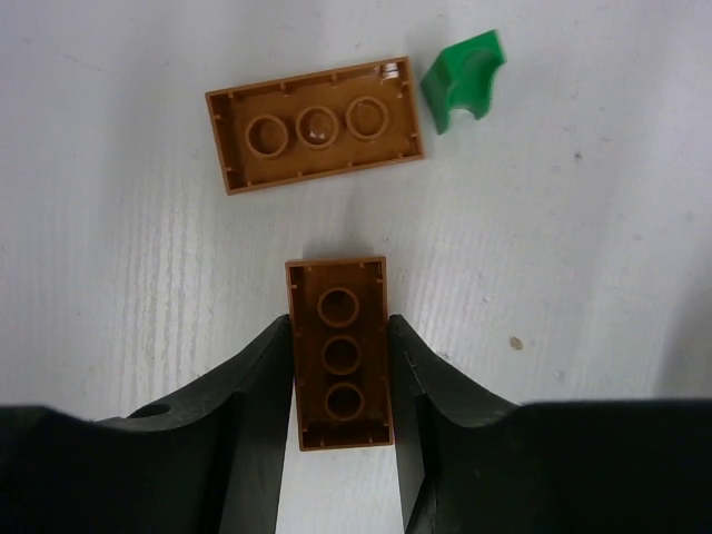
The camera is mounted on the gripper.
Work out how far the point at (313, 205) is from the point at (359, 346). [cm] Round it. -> 5 cm
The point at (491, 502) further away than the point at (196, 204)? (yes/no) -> No
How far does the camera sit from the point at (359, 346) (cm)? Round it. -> 14 cm
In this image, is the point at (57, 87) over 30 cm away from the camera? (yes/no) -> No
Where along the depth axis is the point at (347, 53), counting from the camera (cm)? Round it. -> 15 cm
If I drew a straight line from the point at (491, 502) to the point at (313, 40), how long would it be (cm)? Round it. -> 14 cm
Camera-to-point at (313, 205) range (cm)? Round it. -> 15 cm
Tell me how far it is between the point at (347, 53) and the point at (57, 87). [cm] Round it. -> 10 cm
